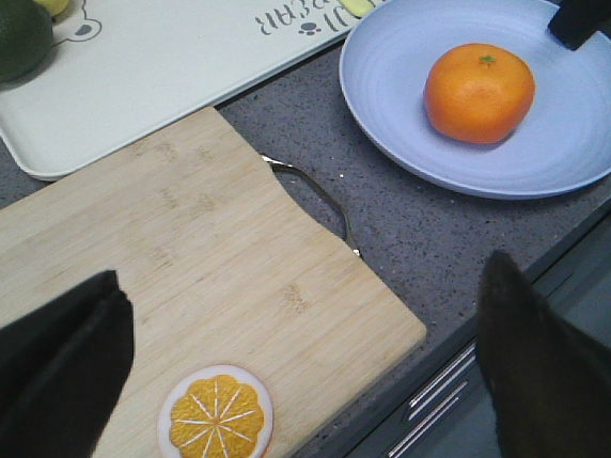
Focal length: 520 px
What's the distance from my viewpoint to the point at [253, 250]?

around 330 millimeters

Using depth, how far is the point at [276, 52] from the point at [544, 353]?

around 418 millimeters

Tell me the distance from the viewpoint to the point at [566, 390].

around 78 millimeters

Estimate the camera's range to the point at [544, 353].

around 84 millimeters

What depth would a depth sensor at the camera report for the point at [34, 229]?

around 345 millimeters

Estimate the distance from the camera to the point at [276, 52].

around 457 millimeters

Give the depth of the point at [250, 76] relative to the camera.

around 440 millimeters

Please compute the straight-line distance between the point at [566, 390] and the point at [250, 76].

around 403 millimeters

